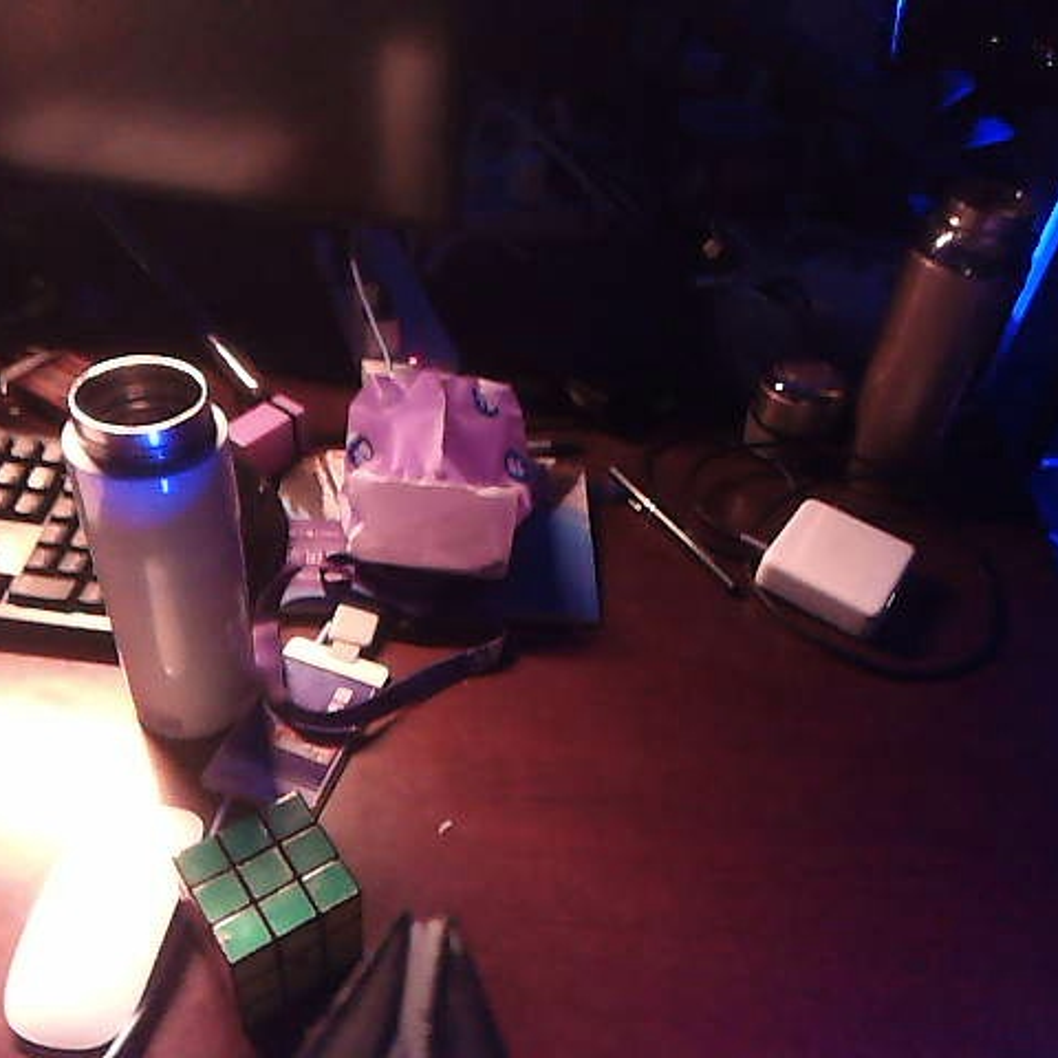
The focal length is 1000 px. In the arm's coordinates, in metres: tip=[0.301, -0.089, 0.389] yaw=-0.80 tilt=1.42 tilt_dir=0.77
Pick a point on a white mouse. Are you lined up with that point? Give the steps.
White mouse: pixel (89, 924)
Spot straight below the gripper: below the picture
Offset right in the picture ~ -0.166 m
Offset up in the picture ~ 0.185 m
Picture right, in the arm's axes = (cos(yaw), sin(yaw)) = (cos(-0.80), sin(-0.80)) = (0.697, -0.717)
Picture up, in the arm's axes = (-sin(yaw), cos(yaw)) = (0.717, 0.697)
Move = offset right * picture right + offset up * picture up = -0.166 * (0.697, -0.717) + 0.185 * (0.717, 0.697) = (0.017, 0.248) m
Target = tip + move = (0.301, -0.089) + (0.017, 0.248) = (0.318, 0.159) m
Distance to move = sqrt(0.017**2 + 0.248**2) = 0.249 m
Lined up (within 0.02 m)? 0.249 >= 0.02, so no
